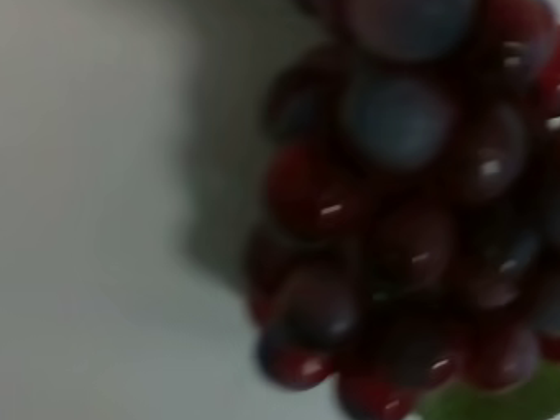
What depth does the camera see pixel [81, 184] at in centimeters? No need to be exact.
about 23 cm
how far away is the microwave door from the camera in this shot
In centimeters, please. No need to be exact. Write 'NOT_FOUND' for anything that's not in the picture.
NOT_FOUND
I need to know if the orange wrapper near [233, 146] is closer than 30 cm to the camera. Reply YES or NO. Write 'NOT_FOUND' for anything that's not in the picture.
NOT_FOUND
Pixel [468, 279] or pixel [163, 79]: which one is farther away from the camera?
pixel [163, 79]
